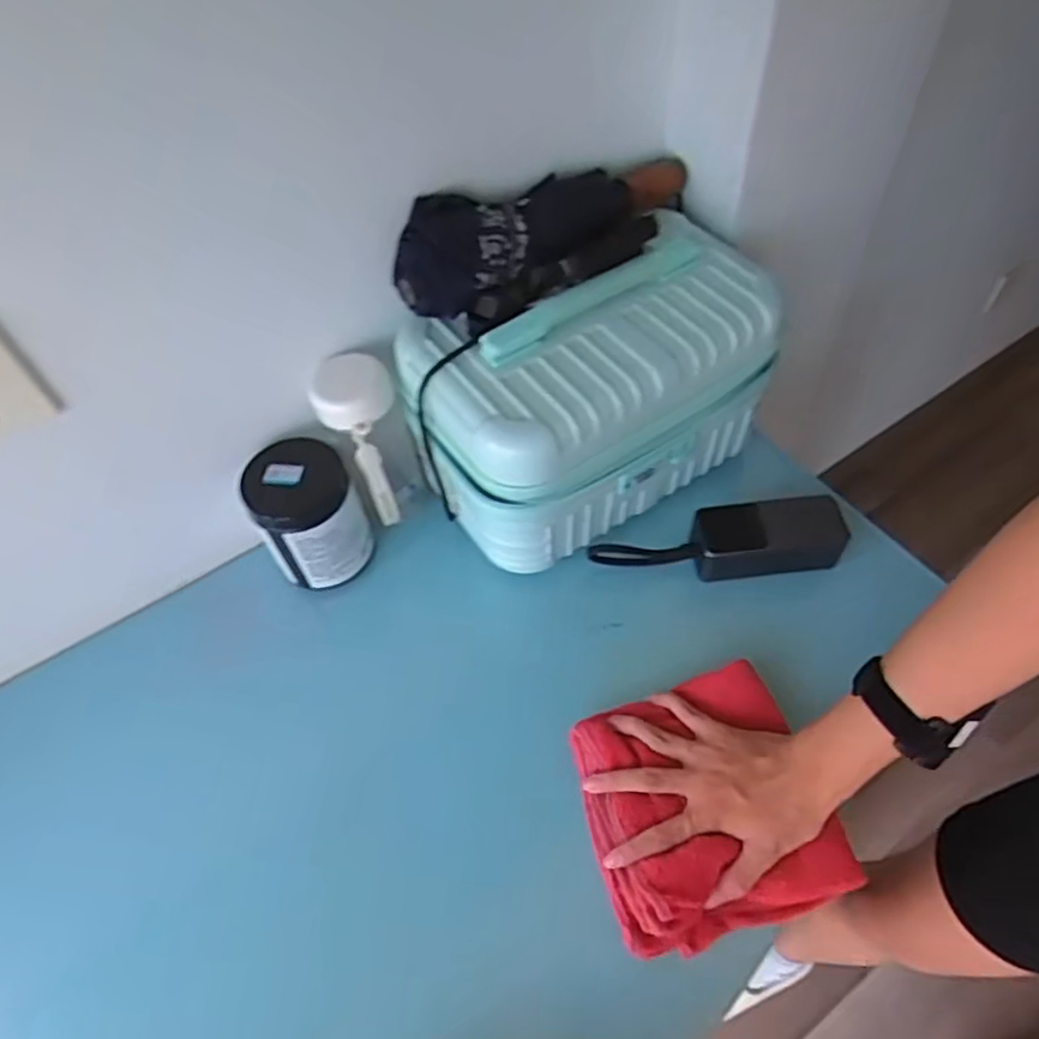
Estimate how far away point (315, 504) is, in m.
0.634
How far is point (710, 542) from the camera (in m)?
0.654
